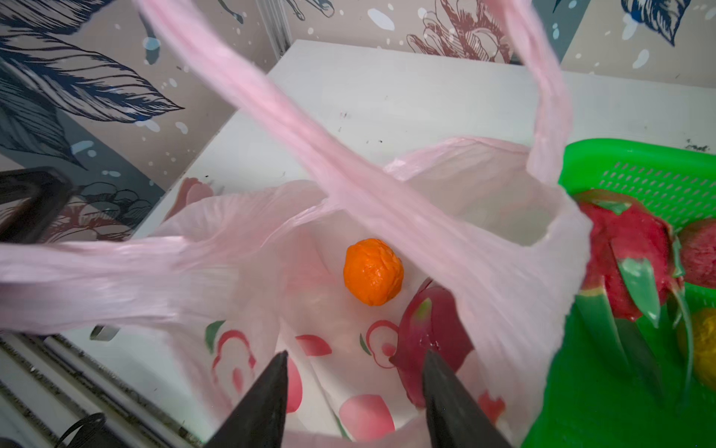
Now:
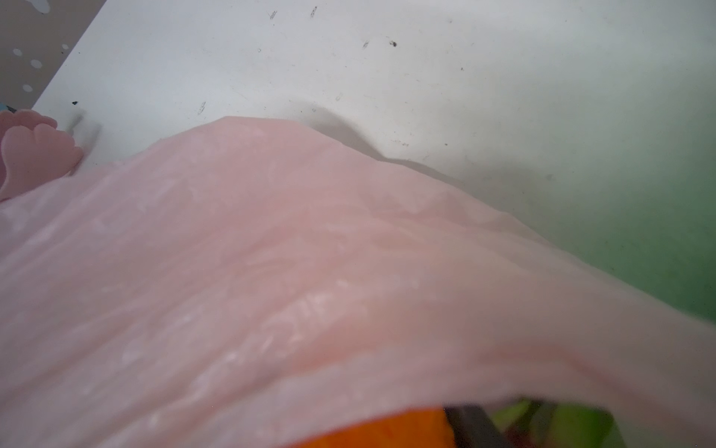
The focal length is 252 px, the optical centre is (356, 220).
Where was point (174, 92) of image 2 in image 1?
[267, 167]
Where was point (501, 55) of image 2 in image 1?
[429, 143]
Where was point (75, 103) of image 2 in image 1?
[207, 176]
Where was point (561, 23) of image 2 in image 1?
[453, 130]
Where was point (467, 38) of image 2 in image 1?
[413, 137]
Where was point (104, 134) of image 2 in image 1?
[228, 189]
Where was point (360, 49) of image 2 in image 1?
[363, 144]
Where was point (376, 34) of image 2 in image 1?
[371, 137]
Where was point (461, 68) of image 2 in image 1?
[412, 149]
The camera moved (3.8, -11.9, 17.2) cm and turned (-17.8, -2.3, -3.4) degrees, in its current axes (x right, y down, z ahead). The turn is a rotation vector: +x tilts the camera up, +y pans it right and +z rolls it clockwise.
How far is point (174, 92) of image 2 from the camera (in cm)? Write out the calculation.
Same point in image 1: (267, 167)
Lens distortion: small, but non-square pixels can throw off triangulation
Estimated depth: about 23.3 cm
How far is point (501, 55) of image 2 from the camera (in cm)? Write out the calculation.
Same point in image 1: (429, 143)
Lens distortion: small, but non-square pixels can throw off triangulation
Estimated depth: about 19.7 cm
